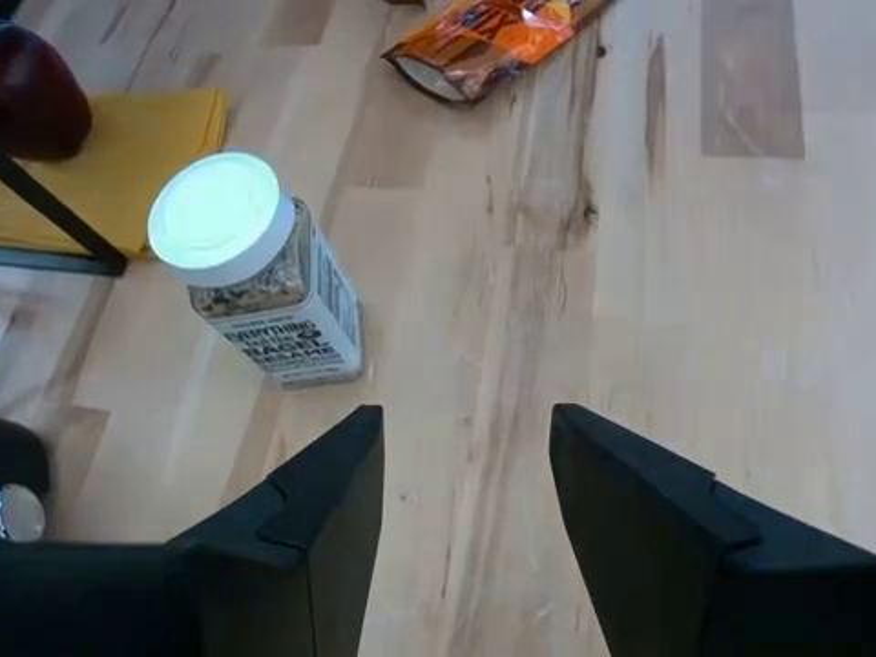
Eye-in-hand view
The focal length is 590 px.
fingers to the white-lidded jar forward along the tool axis = 0.08 meters.
sideways offset of the yellow cloth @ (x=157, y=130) from fingertips = 0.16 meters to the left.
the white-lidded jar lateral displacement relative to the gripper = 0.06 meters to the left.
fingertip plane to the yellow cloth = 0.28 meters.
Up/down to aim the gripper at the white-lidded jar (camera frame) = Up.
